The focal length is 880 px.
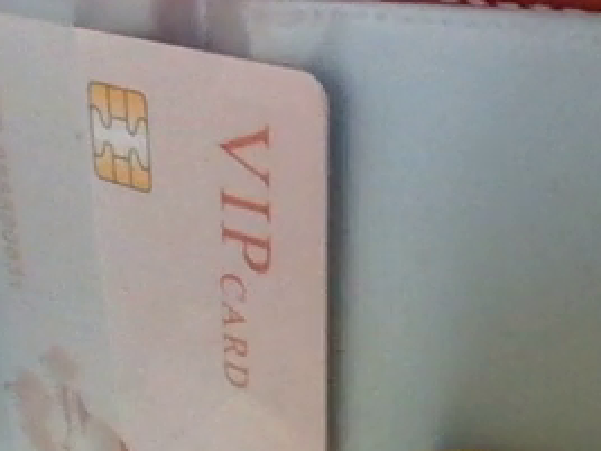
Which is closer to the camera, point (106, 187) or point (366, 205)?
point (366, 205)

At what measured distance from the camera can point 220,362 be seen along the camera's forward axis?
11.0 centimetres

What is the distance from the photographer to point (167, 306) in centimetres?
11.3

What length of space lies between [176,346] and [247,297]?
0.051ft

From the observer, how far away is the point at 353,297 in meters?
0.096

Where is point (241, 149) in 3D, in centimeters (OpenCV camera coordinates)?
(-0.6, -0.8, 9.7)

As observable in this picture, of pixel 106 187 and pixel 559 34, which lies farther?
pixel 106 187

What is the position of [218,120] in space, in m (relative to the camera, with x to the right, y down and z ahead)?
(-0.009, -0.012, 0.098)

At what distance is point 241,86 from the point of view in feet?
0.311

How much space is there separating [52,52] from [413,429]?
0.063 m

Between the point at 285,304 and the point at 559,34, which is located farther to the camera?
the point at 285,304

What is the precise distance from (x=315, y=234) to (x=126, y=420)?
4.6cm

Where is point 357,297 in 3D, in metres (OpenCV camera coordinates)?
(0.006, 0.008, 0.096)

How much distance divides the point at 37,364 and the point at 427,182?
73 mm

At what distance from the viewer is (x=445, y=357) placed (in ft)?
0.302

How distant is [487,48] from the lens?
79 mm

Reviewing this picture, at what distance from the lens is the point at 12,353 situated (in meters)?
0.137

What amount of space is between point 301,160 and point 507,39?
2.6 centimetres

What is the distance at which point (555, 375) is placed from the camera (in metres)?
0.086

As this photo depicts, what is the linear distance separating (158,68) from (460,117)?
0.037m

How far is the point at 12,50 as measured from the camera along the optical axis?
116 mm
